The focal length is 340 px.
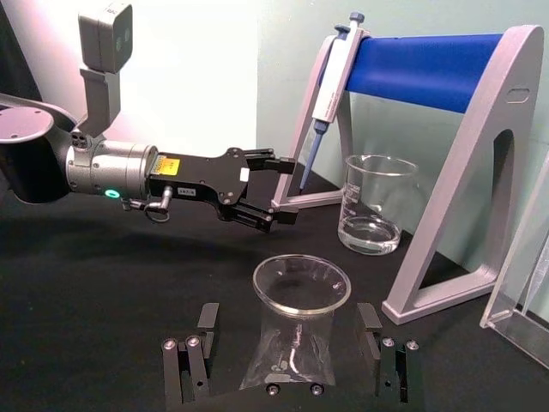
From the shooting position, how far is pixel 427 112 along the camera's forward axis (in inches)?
18.20

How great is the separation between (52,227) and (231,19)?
73.4 cm

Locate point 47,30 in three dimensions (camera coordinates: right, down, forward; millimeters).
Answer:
(-553, -433, 824)

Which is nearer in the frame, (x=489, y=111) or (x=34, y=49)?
(x=489, y=111)

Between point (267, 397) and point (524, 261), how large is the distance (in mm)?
317

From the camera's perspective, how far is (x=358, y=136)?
60.5cm

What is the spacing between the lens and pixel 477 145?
11.10 inches

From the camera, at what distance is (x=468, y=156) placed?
28.4 centimetres

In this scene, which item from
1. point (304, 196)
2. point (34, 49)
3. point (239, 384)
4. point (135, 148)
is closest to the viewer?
point (239, 384)

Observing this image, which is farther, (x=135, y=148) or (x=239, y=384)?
(x=135, y=148)

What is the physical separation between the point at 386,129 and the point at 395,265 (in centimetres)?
22.7

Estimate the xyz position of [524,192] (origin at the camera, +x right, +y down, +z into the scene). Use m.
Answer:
(0.270, -0.014, 0.358)

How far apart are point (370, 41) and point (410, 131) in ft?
0.48

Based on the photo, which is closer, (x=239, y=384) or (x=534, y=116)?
(x=239, y=384)

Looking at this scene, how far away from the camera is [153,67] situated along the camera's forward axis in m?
0.93

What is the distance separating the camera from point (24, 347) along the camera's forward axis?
291 millimetres

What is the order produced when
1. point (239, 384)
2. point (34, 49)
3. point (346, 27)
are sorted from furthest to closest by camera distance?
point (34, 49) > point (346, 27) > point (239, 384)

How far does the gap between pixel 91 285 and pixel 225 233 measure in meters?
0.18

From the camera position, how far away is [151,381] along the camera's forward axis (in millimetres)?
267

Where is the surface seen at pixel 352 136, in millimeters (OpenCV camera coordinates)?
(148, -127, 618)

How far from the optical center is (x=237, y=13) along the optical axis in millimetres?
924

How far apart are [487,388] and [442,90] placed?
26.4 cm

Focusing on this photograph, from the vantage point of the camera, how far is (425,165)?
478 mm
